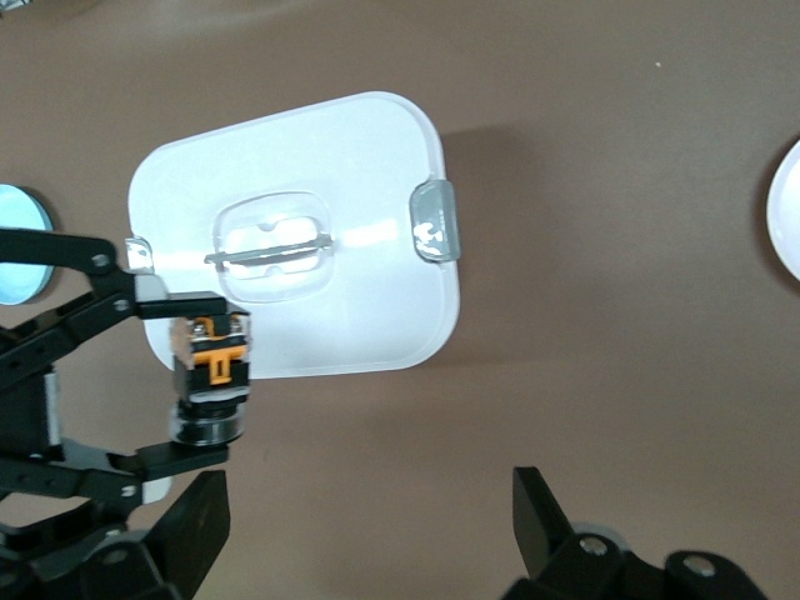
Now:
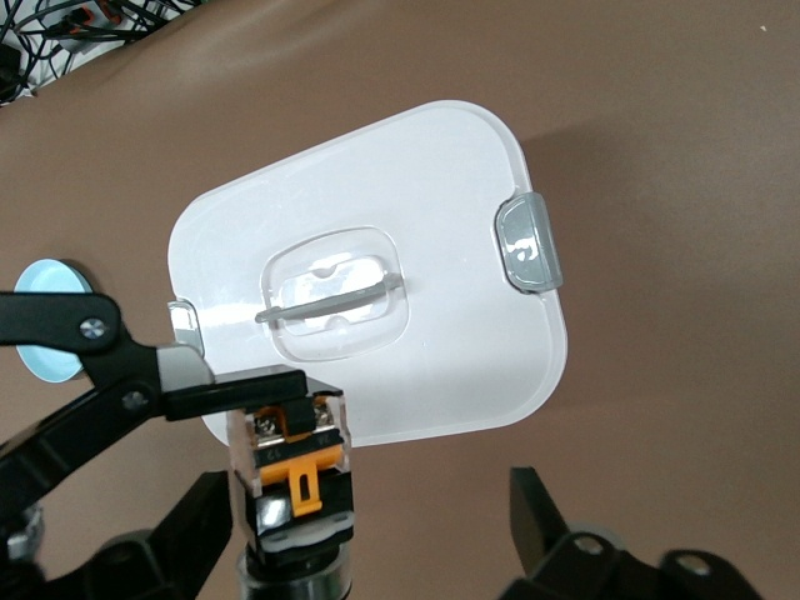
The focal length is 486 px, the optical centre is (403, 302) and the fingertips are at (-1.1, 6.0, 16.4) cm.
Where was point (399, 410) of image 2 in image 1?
[319, 349]
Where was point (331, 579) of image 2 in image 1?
[230, 425]
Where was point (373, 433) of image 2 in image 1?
[296, 366]
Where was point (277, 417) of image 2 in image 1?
[206, 324]
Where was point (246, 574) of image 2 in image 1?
[176, 417]
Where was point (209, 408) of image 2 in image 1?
[165, 314]
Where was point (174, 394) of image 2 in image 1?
[144, 303]
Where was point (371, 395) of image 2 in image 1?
[298, 334]
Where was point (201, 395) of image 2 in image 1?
[161, 306]
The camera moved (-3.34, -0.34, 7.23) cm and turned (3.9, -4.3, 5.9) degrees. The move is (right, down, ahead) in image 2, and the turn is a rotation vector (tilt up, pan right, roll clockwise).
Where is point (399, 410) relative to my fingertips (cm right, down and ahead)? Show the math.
In image 1: (319, 349)
Lens distortion: small
With the camera's turn undone = (319, 349) rotated by (-3.9, 4.3, -5.9) degrees = (362, 389)
Parallax in x = 362 - 399 = -37 px
Pixels from centre = 362 - 403 = -41 px
Depth = (focal length · move right - pixels from centre · move ahead) / parallax = (486 · (-3.34) - (-41) · 7.23) / (-37) = (-1623.24 - (-296.43)) / (-37) = -1326.81 / (-37) = 35.9 cm
Right of the camera = (x - centre x) · depth / focal length = (399 - 403) · 35.9 / 486 = -0.3 cm
Down from the camera = (y - centre y) · depth / focal length = (410 - 302) · 35.9 / 486 = 8.0 cm
Offset = (right, down, depth) - fingertips = (-0.3, 8.0, 35.9) - (-1.1, 6.0, 16.4) = (0.8, 2.0, 19.5) cm
Would closing now pinch that exact spot? no
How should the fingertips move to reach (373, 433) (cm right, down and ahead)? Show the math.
In image 1: (296, 366)
Lens distortion: small
With the camera's turn undone = (296, 366) rotated by (-3.9, 4.3, -5.9) degrees = (341, 408)
Parallax in x = 341 - 373 = -32 px
Pixels from centre = 341 - 403 = -62 px
Depth = (focal length · move right - pixels from centre · move ahead) / parallax = (486 · (-3.34) - (-62) · 7.23) / (-32) = (-1623.24 - (-448.26)) / (-32) = -1174.98 / (-32) = 36.7 cm
Right of the camera = (x - centre x) · depth / focal length = (373 - 403) · 36.7 / 486 = -2.3 cm
Down from the camera = (y - centre y) · depth / focal length = (433 - 302) · 36.7 / 486 = 9.9 cm
Offset = (right, down, depth) - fingertips = (-2.3, 9.9, 36.7) - (-1.1, 6.0, 16.4) = (-1.2, 3.9, 20.3) cm
Would closing now pinch that exact spot? no
